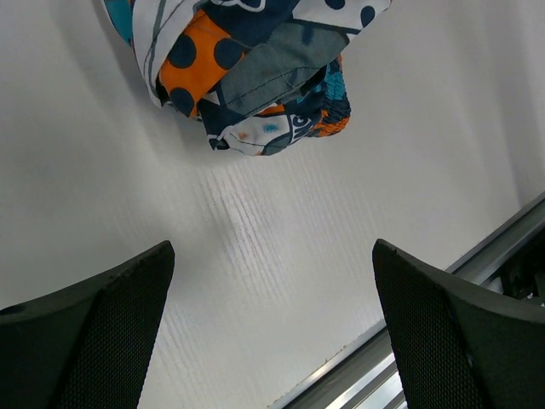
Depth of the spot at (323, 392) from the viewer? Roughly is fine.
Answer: around 0.24 meters
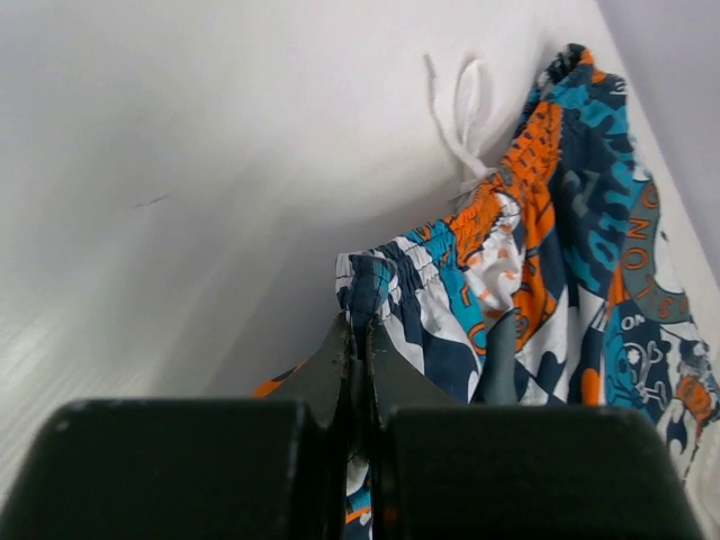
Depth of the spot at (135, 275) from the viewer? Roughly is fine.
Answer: around 0.17 meters
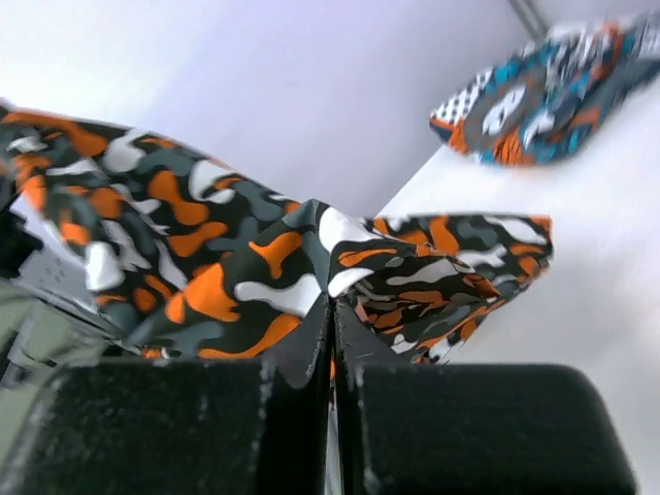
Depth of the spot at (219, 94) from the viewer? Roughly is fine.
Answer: around 0.71 meters
